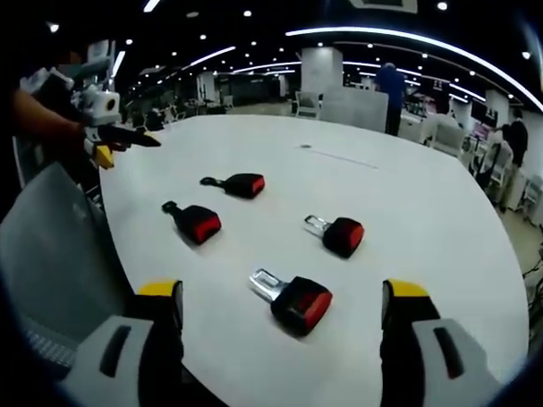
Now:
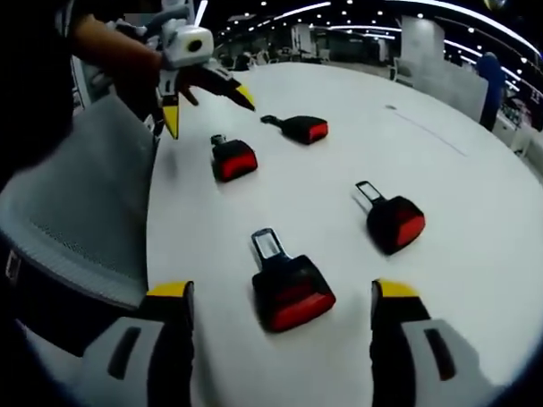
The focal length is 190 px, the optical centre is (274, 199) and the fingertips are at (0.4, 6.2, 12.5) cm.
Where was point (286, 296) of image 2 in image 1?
[301, 305]
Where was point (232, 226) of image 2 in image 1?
[225, 278]
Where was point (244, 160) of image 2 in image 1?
[210, 223]
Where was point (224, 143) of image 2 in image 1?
[183, 210]
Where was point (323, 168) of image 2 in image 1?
[272, 214]
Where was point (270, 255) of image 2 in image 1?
[273, 286]
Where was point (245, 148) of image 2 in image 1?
[207, 212]
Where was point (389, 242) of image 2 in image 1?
[345, 250]
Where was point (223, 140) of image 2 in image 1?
[178, 207]
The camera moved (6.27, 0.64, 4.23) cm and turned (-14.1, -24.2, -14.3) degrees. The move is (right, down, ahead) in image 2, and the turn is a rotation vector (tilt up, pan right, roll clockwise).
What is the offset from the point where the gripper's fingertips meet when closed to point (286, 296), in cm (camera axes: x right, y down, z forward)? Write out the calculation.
Match in image 1: (301, 305)
Lens distortion: large, but it has little effect on this depth
Corrected for the turn = (301, 305) rotated by (14.1, 24.2, 14.3) degrees = (361, 272)
Parallax in x = 361 - 286 = 75 px
Pixels from centre = 361 - 274 = 87 px
Depth = (focal length × move right - pixels from centre × move ahead) / parallax = (190 × 6.27 - 87 × 4.23) / 75 = (1191.3 - 368.01) / 75 = 823.29 / 75 = 11.0 cm
Right of the camera ≈ 0.8 cm
Down from the camera ≈ 6.2 cm
Offset = (right, down, depth) - fingertips = (0.8, 6.2, 11.0) - (0.4, 6.2, 12.5) = (0.4, 0.0, -1.5) cm
Would the fingertips close on that exact spot? yes
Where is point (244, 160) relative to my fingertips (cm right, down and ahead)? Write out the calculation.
Match in image 1: (210, 223)
Lens distortion: small
Corrected for the turn = (210, 223) rotated by (14.1, 24.2, 14.3) degrees = (294, 170)
Parallax in x = 294 - 244 = 50 px
Pixels from centre = 294 - 274 = 20 px
Depth = (focal length × move right - pixels from centre × move ahead) / parallax = (190 × 6.27 - 20 × 4.23) / 50 = (1191.3 - 84.6) / 50 = 1106.7 / 50 = 22.1 cm
Right of the camera ≈ -3.6 cm
Down from the camera ≈ -4.7 cm
Offset = (right, down, depth) - fingertips = (-3.6, -4.7, 22.1) - (0.4, 6.2, 12.5) = (-4.0, -10.9, 9.6) cm
Would the fingertips close on that exact spot? no
